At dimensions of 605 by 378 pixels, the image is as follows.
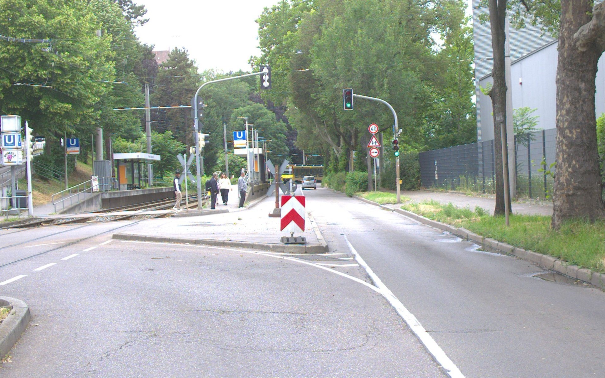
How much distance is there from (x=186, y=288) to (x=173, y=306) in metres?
1.97

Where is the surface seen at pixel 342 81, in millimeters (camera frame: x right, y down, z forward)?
(2569, -6376, 66697)

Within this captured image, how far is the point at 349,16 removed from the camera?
67.0 metres

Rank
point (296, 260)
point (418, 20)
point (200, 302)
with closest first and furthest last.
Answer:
1. point (200, 302)
2. point (296, 260)
3. point (418, 20)

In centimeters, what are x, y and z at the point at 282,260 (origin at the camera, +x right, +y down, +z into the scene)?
(-33, 134, 1922)

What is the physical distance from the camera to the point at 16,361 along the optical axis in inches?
339

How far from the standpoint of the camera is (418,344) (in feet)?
32.3

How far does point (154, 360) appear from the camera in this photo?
8.75 meters

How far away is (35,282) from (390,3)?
54.8 metres

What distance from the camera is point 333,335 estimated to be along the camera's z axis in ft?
34.2

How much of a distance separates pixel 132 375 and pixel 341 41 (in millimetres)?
60145

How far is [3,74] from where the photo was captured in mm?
56619

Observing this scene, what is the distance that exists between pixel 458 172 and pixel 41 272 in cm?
4660

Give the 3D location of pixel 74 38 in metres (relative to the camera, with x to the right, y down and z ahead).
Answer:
(-12.45, -8.03, 59.50)

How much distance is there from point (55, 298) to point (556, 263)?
8613 millimetres

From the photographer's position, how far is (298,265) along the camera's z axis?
60.0 feet

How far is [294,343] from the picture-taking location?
974 cm

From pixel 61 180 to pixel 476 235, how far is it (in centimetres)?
4705

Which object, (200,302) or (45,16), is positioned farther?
(45,16)

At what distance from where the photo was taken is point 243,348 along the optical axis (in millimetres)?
9452

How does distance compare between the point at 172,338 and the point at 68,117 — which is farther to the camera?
the point at 68,117

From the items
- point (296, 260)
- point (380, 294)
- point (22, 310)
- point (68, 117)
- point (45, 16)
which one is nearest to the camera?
point (22, 310)
